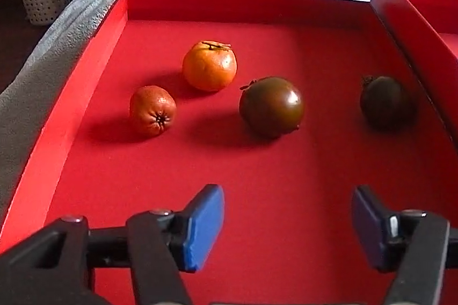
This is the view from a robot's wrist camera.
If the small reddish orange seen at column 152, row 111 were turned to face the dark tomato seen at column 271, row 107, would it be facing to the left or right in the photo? right
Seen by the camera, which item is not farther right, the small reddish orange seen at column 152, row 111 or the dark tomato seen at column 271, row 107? the small reddish orange
